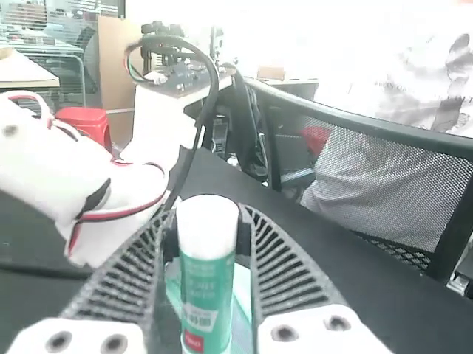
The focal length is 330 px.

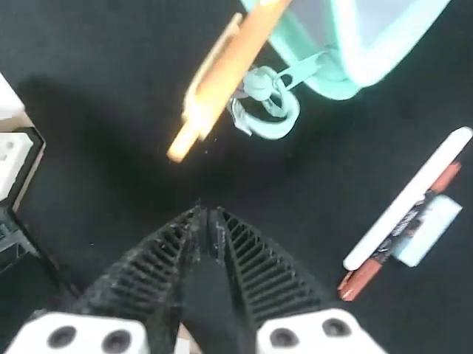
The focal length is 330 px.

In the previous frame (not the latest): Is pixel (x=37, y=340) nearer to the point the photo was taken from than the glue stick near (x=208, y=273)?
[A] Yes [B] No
A
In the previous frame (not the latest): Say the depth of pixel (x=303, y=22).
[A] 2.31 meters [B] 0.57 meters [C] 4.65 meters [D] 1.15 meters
A
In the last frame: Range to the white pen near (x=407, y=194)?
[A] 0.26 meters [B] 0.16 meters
A
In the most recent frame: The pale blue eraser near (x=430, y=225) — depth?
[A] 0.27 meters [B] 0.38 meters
A
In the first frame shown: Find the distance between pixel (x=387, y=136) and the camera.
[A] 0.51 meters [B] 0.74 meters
A
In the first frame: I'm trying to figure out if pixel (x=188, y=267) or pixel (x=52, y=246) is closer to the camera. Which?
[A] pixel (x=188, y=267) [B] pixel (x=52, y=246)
A
